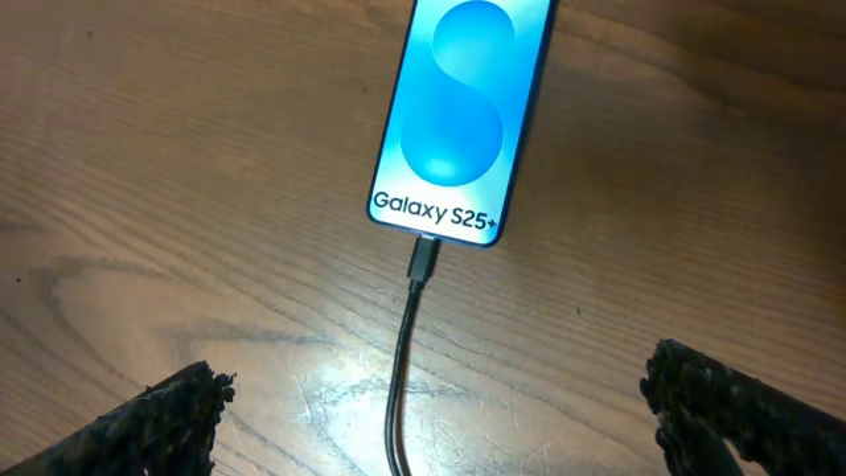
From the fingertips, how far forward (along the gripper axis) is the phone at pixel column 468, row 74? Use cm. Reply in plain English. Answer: Ignoring sideways offset, the phone is ahead of the fingertips along the gripper's pointing direction by 17.5 centimeters.
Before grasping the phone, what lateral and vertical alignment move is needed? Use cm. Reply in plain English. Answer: Aligning the claw with the phone in the gripper's own frame takes 2.6 centimeters right and 5.4 centimeters up.
